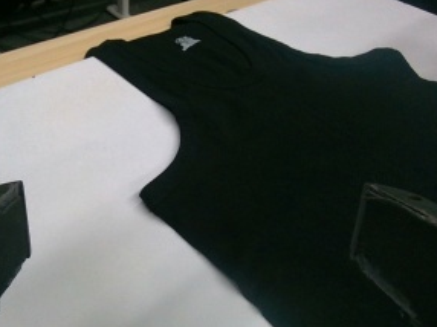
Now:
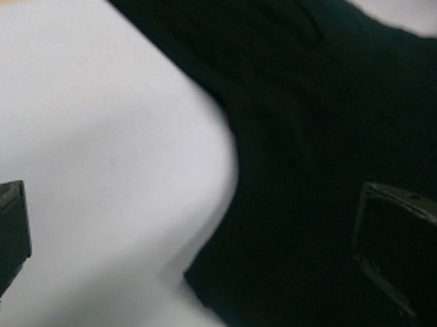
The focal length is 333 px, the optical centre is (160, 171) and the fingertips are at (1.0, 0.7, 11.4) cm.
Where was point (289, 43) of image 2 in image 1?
[227, 73]
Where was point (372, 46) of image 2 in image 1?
[291, 68]
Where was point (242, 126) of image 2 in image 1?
[184, 122]
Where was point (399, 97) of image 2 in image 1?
[308, 98]
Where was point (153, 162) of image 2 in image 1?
[128, 146]
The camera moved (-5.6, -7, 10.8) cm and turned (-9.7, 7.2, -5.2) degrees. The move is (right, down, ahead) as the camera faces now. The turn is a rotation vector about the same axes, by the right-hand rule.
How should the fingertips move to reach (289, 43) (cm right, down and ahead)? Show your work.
Same point in image 1: (227, 73)
Lens distortion: small
Corrected for the turn = (227, 73) rotated by (9.7, -7.2, 5.2) degrees = (199, 16)
Disparity in x = 199 - 289 = -90 px
Pixels from centre = 199 - 160 = 39 px
Depth = (focal length · move right - pixels from centre · move ahead) / disparity = (333 · (-5.6) - 39 · 10.8) / (-90) = (-1864.8 - 421.2) / (-90) = -2286 / (-90) = 25.4 cm
Right of the camera = (x - centre x) · depth / focal length = (289 - 160) · 25.4 / 333 = 9.8 cm
Down from the camera = (y - centre y) · depth / focal length = (43 - 171) · 25.4 / 333 = -9.8 cm
From the fingertips = (right, down, depth) - fingertips = (9.8, -9.8, 25.4) - (1.0, 0.7, 11.4) = (8.8, -10.5, 14.0) cm
Would closing now pinch that exact spot? no
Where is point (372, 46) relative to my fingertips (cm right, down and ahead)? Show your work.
Same point in image 1: (291, 68)
Lens distortion: small
Corrected for the turn = (291, 68) rotated by (9.7, -7.2, 5.2) degrees = (263, 19)
Disparity in x = 263 - 372 = -109 px
Pixels from centre = 263 - 160 = 103 px
Depth = (focal length · move right - pixels from centre · move ahead) / disparity = (333 · (-5.6) - 103 · 10.8) / (-109) = (-1864.8 - 1112.4) / (-109) = -2977.2 / (-109) = 27.3 cm
Right of the camera ≈ 17.6 cm
Down from the camera ≈ -10.3 cm
From the fingertips = (right, down, depth) - fingertips = (17.6, -10.3, 27.3) - (1.0, 0.7, 11.4) = (16.6, -11.0, 15.9) cm
Would closing now pinch that exact spot? no
